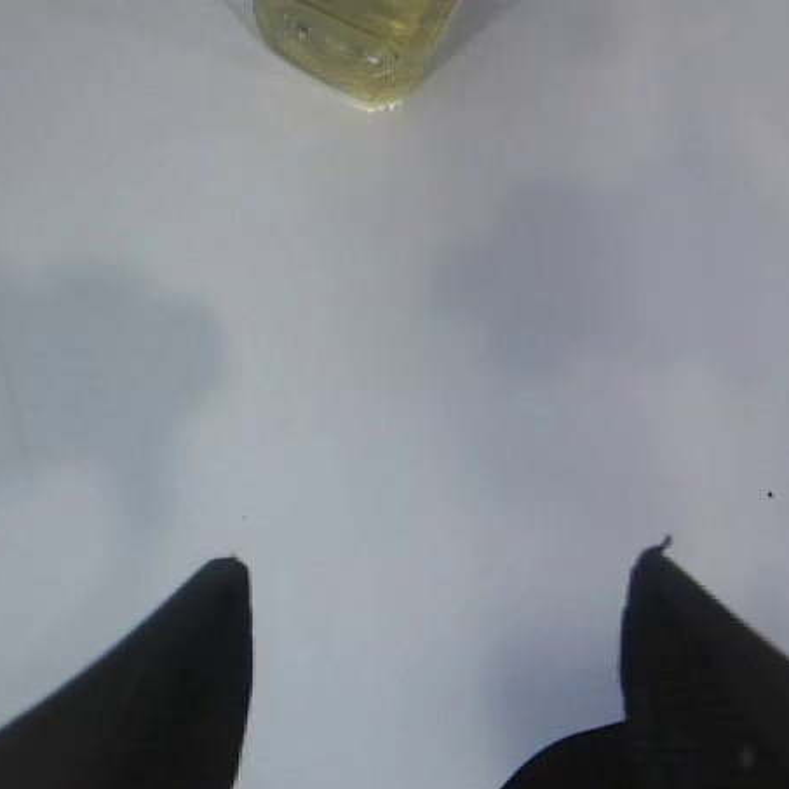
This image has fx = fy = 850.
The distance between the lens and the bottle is 26 centimeters.
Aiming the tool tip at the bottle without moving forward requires 2 centimeters left and 8 centimeters up.
